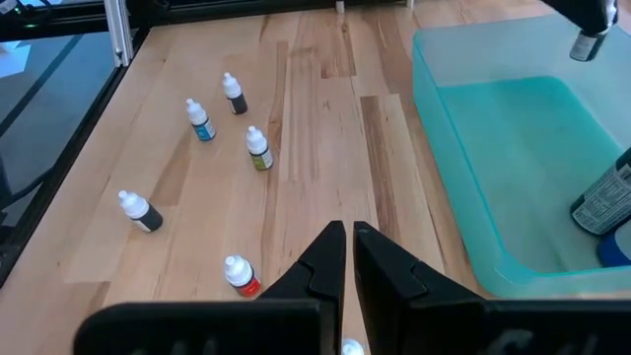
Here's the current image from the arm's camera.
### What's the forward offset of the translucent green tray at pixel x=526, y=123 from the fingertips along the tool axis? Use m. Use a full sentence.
In the pointing direction, the distance still to close between the jaws and the translucent green tray at pixel x=526, y=123 is 0.224 m.

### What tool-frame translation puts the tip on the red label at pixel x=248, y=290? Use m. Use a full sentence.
For the jaws to reach the red label at pixel x=248, y=290, they need to travel 0.063 m left, 0.101 m down and 0.092 m forward.

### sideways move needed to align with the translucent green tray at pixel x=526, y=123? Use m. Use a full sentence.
The lateral move that lines the hand up with the translucent green tray at pixel x=526, y=123 is 0.197 m right.

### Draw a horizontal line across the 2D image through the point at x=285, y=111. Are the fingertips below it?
Yes.

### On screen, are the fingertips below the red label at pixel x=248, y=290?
No.

